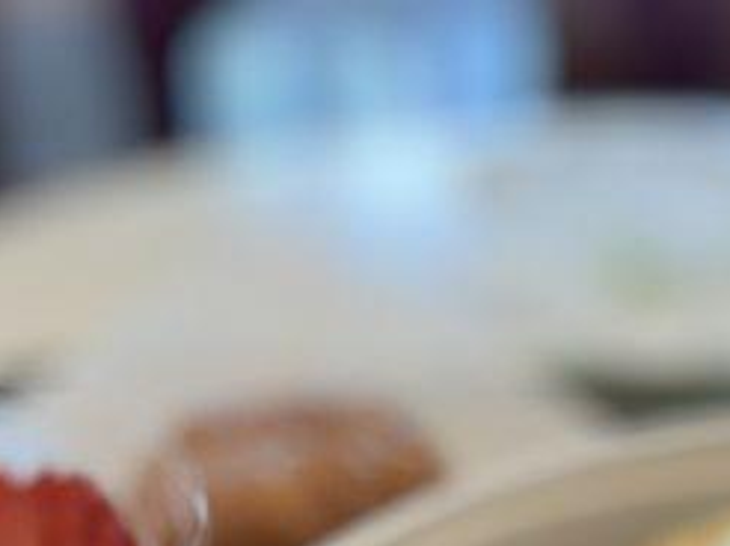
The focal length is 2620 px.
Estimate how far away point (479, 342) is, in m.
0.882
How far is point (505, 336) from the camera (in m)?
0.888
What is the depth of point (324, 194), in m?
1.031
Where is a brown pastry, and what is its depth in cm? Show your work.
Pixel: (289, 479)
Edge pixels: (212, 511), (416, 428)
Size in the image = sqrt((416 - 212)^2 + (511 - 428)^2) = 220 px
Real size: about 6.6 cm
Depth = focal length * real size / size in the image = 2620 * 6.6 / 220 = 78.6 cm
